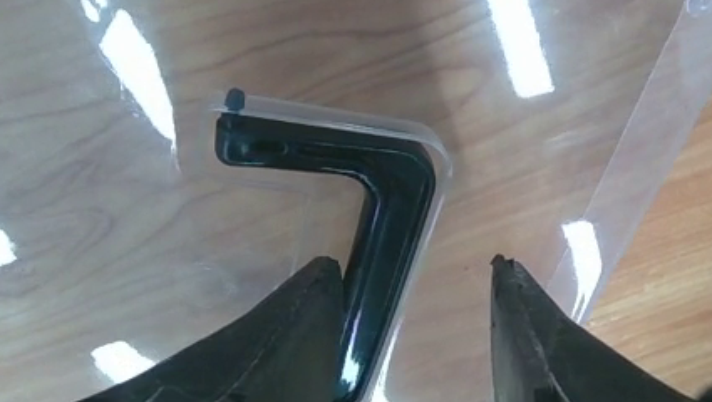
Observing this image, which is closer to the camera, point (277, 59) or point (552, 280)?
point (277, 59)

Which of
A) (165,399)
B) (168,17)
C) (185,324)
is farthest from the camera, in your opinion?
(185,324)

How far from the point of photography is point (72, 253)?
16.5 cm

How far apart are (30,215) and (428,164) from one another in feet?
0.28

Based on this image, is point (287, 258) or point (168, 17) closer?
point (168, 17)

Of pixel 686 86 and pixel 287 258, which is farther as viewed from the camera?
pixel 287 258

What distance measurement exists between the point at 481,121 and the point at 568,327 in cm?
6.3

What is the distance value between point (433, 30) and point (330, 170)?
36 mm

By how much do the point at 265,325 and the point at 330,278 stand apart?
3.2 centimetres

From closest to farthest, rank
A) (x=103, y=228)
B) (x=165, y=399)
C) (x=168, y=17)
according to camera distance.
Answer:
(x=165, y=399) → (x=168, y=17) → (x=103, y=228)

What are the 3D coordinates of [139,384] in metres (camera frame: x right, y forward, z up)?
(-0.025, 0.087, -0.021)

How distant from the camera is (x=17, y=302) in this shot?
0.565 feet

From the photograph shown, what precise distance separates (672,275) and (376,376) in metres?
0.08

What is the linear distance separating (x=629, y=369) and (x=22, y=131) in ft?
0.39

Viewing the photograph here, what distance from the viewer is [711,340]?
20.7 centimetres

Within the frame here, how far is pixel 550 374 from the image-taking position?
0.08 metres

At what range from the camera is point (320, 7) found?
13.4 cm

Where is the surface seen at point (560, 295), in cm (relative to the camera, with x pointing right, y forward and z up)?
(5.5, 18.8, -2.5)

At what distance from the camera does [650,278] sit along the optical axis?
187 mm

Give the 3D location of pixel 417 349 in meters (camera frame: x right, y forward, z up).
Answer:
(0.017, 0.195, -0.040)

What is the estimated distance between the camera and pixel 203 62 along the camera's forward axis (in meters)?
0.14

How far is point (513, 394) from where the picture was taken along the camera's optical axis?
95 millimetres

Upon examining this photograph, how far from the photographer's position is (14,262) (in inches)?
6.49
